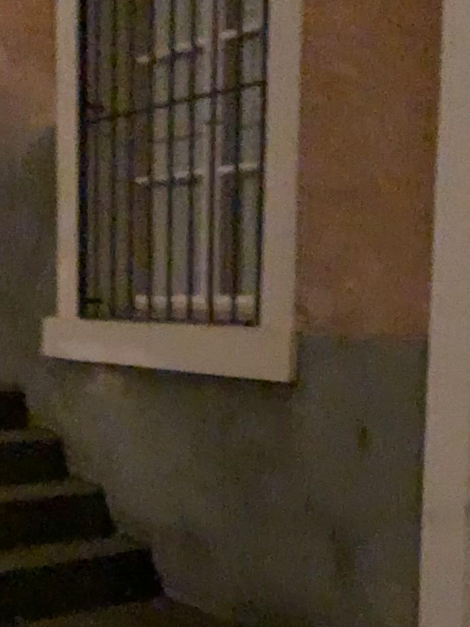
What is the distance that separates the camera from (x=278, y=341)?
3146 mm

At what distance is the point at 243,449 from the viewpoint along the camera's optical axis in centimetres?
329

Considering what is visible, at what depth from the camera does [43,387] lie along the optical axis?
421cm

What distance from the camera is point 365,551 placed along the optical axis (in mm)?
2865

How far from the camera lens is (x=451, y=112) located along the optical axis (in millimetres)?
2649

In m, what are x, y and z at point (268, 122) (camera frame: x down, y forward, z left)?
(-0.54, 3.18, -0.09)

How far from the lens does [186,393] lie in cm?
350

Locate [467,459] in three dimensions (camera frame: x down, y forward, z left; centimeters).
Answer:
(36, 267, -57)

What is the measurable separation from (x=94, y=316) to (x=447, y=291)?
1.78 m

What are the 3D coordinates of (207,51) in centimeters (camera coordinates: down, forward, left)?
(-88, 378, 9)

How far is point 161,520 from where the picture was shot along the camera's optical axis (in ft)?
11.9

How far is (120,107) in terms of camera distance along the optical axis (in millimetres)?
4088

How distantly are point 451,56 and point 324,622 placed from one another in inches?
60.4

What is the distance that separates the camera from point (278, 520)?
10.4 ft
